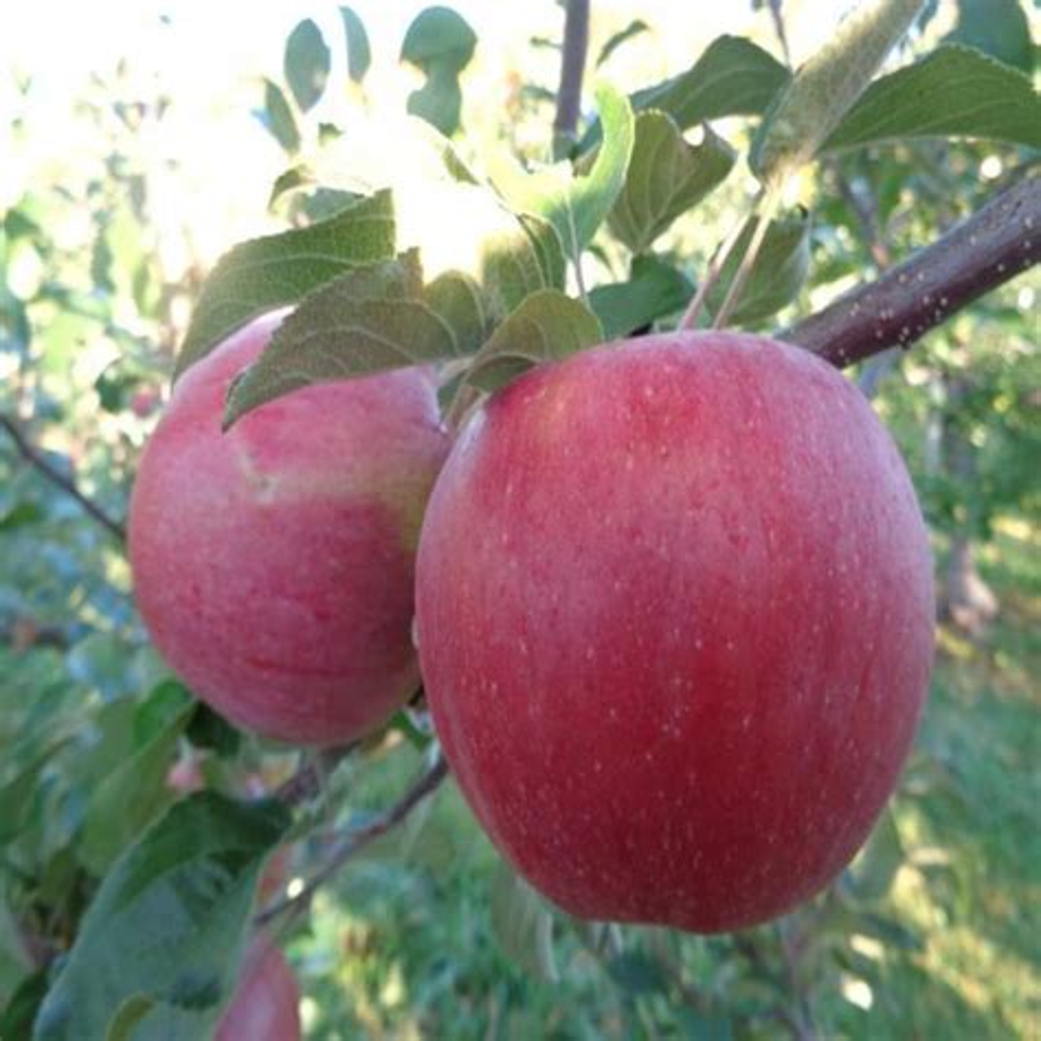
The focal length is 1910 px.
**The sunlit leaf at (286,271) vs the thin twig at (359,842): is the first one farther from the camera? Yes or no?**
no

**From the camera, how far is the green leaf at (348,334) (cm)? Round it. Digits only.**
28

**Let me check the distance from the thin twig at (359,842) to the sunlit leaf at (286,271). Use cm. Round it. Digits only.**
17

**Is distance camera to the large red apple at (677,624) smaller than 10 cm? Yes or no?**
no

